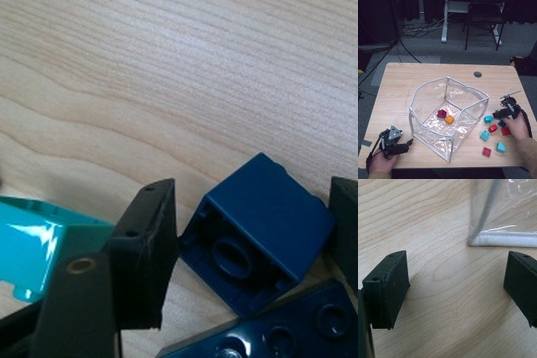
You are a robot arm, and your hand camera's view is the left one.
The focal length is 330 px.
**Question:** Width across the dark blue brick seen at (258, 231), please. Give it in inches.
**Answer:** 1.2 in.

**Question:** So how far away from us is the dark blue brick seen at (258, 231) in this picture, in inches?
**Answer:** 3.0 in.

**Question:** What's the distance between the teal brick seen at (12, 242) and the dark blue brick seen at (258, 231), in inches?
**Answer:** 2.5 in.

